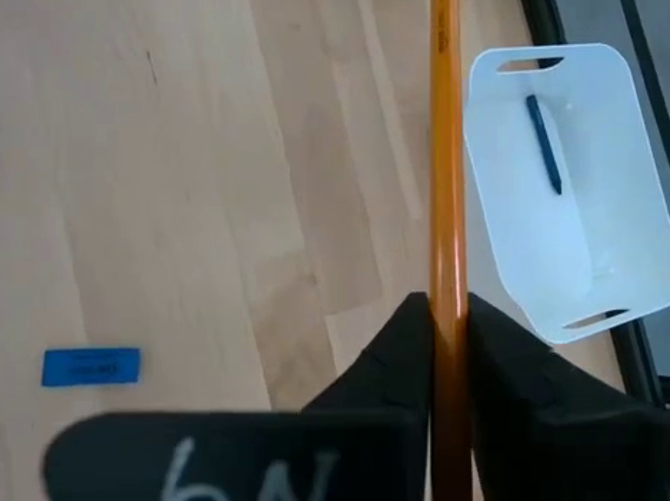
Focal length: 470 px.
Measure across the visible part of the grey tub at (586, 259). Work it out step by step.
Actual size ≈ 20.1 cm
Edges: (530, 47), (607, 329)
Size in the image = √((607 − 530)² + (329 − 47)²) = 292 px
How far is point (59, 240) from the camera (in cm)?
27.6
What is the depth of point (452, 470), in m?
0.08
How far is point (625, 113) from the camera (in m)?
0.35
